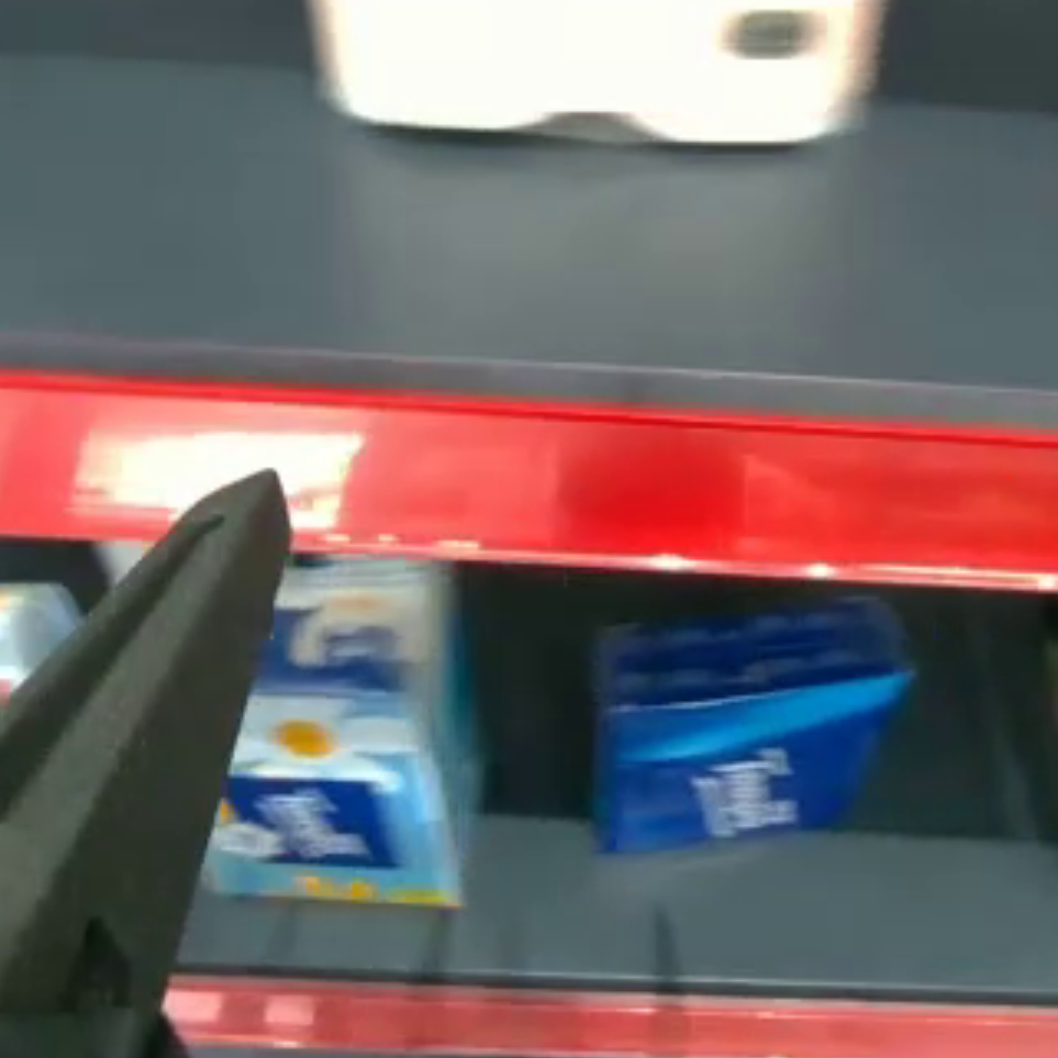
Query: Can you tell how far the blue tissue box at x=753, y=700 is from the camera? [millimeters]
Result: Close to 524 mm.
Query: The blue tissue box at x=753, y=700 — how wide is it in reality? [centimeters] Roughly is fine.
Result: Just about 15 cm.
